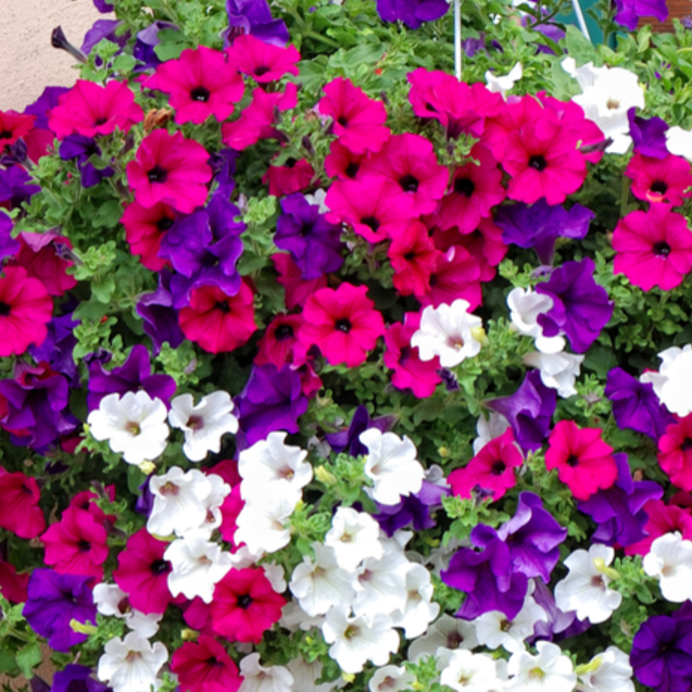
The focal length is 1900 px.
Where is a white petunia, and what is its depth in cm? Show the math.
Pixel: (607, 100)
Edges: (571, 57), (631, 145)
Apparent span = √((631 - 571)² + (145 - 57)²) = 107 px
Physical span ≈ 7.1 cm
Distance from the camera = focal length · physical span / apparent span = 1900 · 7.1 / 107 = 126.1 cm
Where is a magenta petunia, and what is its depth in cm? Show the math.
Pixel: (199, 85)
Edges: (146, 78), (242, 93)
Apparent span = √((242 - 146)² + (93 - 78)²) = 97 px
Physical span ≈ 6.2 cm
Distance from the camera = focal length · physical span / apparent span = 1900 · 6.2 / 97 = 121.4 cm
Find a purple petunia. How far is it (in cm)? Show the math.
Pixel: (574, 304)
Edges: (570, 261), (580, 352)
Apparent span = √((580 - 570)² + (352 - 261)²) = 92 px
Physical span ≈ 5.9 cm
Distance from the camera = focal length · physical span / apparent span = 1900 · 5.9 / 92 = 121.8 cm
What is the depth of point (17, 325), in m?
1.217
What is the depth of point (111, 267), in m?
1.252
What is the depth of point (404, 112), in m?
1.245
